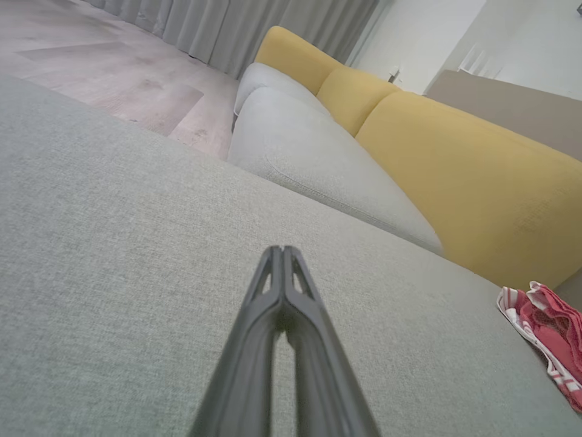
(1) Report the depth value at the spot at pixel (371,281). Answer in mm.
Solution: Around 308 millimeters
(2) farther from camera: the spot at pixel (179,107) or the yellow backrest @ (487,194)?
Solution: The spot at pixel (179,107)
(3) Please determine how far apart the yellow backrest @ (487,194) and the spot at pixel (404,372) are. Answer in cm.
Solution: Around 74.3 centimeters
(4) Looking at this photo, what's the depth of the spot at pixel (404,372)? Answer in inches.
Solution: Around 8.9 inches
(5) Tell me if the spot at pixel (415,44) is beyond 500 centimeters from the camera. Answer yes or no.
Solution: No
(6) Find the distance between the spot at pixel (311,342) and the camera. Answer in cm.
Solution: Around 6.8 centimeters
